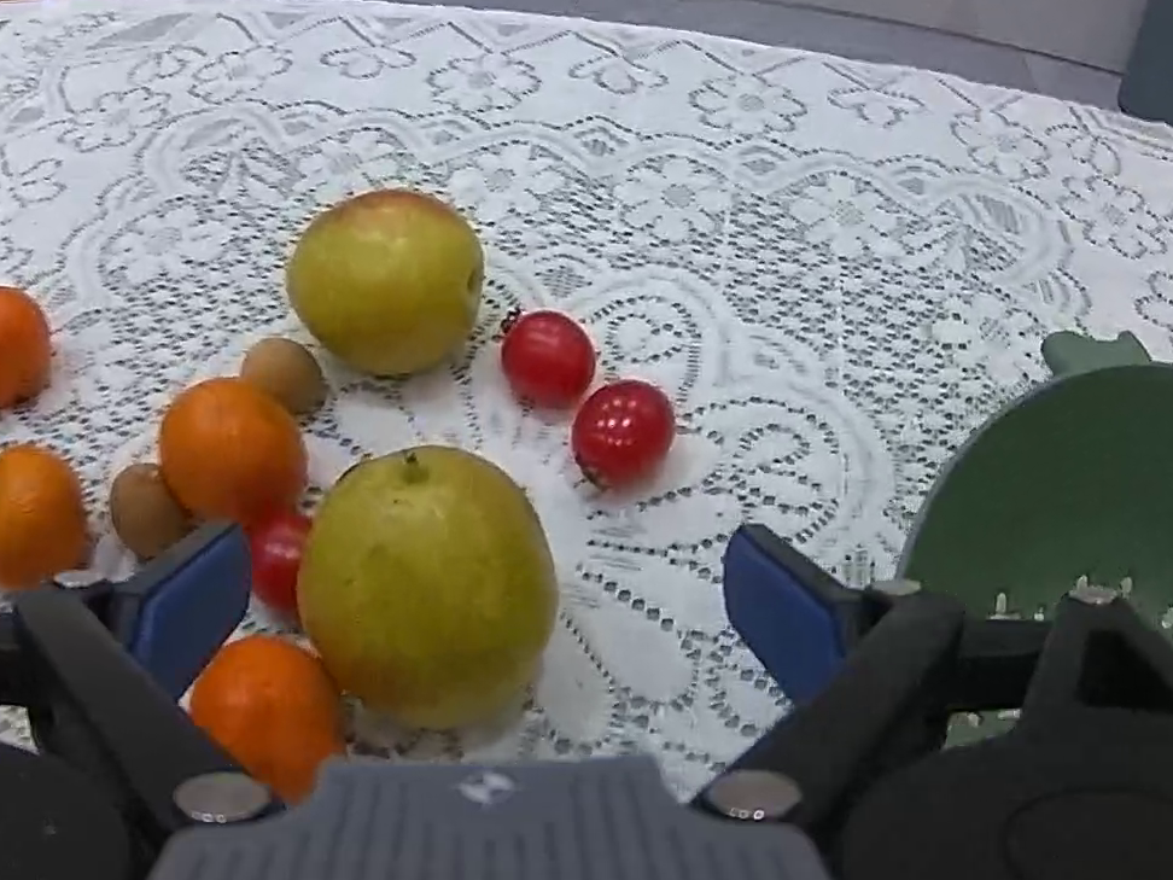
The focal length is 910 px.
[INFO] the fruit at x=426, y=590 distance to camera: 19.4 centimetres
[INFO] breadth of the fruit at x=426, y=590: 6.1 centimetres
